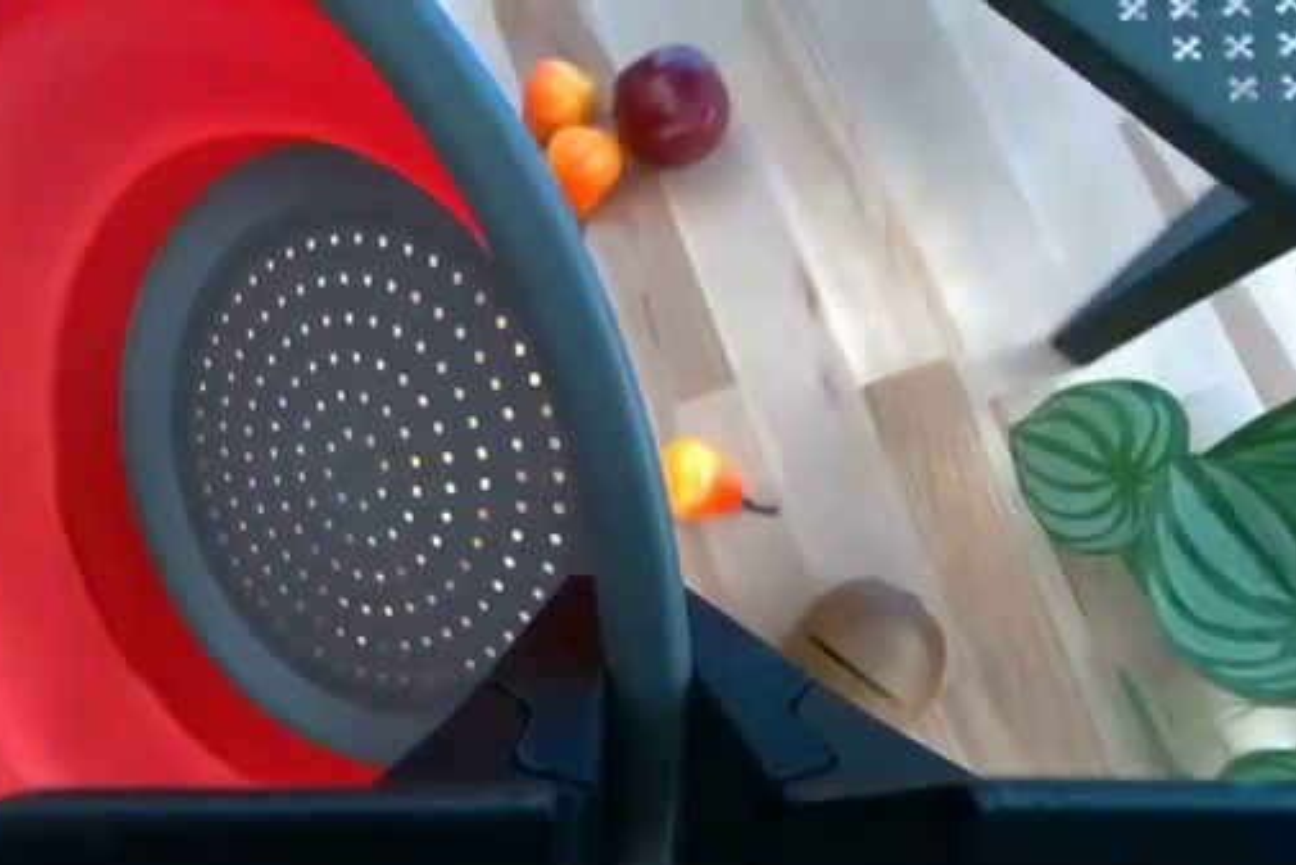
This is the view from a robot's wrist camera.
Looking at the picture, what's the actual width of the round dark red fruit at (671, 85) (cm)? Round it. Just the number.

4

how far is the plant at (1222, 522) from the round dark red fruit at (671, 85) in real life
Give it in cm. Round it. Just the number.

24

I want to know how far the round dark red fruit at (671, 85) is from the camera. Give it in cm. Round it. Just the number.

32

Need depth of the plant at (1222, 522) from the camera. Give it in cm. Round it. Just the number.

23

